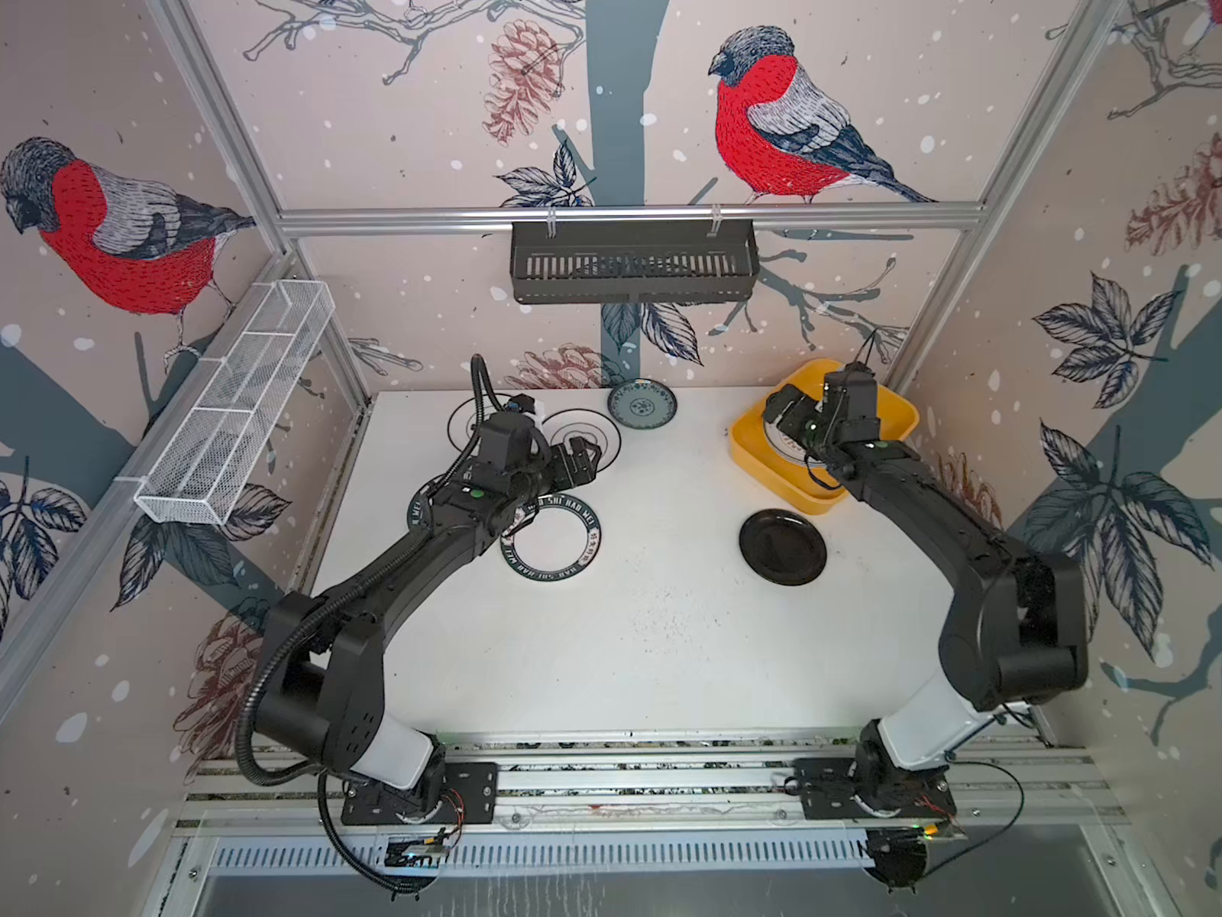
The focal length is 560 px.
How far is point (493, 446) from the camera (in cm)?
66.1
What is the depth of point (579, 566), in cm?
94.7
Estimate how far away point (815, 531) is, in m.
0.99
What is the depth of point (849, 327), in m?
1.15
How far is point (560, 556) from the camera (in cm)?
96.4
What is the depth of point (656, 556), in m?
0.98
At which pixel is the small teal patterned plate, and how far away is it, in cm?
(637, 403), 120.9 cm
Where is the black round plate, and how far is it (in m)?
(777, 545), 1.182 m
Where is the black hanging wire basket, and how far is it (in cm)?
(573, 263), 107.8 cm
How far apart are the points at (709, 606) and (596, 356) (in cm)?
57.0
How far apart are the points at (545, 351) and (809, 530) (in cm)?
63.5
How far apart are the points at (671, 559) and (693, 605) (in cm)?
8.8
